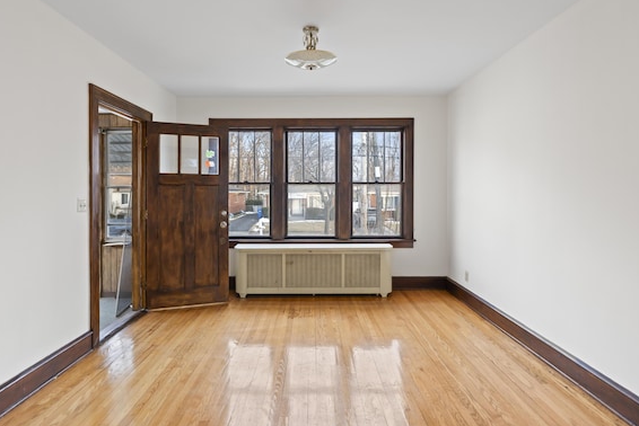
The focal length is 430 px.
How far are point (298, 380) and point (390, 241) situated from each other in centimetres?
315

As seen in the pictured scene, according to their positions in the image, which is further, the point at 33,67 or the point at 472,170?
the point at 472,170

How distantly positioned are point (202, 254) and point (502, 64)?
369 cm

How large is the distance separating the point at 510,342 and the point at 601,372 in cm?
105

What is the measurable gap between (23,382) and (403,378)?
247 cm

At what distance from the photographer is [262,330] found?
13.3ft

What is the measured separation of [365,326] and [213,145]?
272cm

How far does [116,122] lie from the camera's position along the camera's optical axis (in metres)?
5.34

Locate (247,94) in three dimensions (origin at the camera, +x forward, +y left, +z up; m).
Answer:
(5.52, 0.92, 1.53)

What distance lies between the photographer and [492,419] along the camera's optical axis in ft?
7.99

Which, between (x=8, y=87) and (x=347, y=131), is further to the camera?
(x=347, y=131)

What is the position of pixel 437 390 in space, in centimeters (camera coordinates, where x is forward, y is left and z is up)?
(280, -77, -116)

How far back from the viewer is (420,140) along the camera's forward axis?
19.0 feet

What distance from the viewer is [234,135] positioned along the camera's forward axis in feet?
19.2

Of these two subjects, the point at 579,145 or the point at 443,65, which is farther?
the point at 443,65

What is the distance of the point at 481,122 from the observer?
15.3 feet

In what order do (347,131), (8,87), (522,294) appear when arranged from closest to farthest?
(8,87), (522,294), (347,131)

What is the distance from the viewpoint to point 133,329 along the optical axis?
407cm

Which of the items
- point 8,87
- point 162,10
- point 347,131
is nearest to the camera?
point 8,87

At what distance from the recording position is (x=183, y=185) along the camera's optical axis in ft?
15.8

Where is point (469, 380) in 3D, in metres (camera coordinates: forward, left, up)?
(2.96, -1.03, -1.15)

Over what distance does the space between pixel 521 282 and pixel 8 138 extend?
3978 mm

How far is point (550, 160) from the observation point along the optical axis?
331 cm
